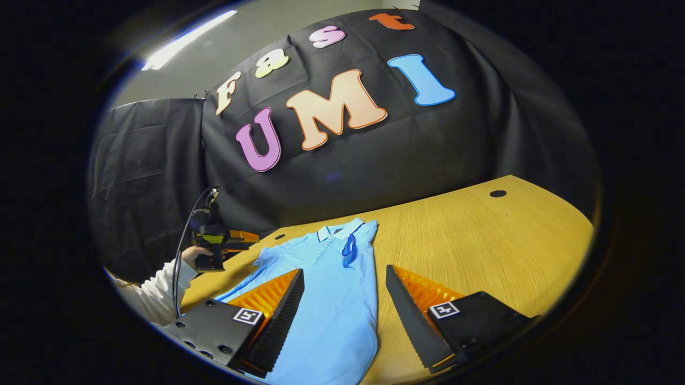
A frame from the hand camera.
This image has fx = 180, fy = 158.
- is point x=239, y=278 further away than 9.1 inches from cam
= yep
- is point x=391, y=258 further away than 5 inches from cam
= yep
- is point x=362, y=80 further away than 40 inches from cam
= nope
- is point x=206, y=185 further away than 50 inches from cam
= nope
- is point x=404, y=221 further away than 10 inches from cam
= yep
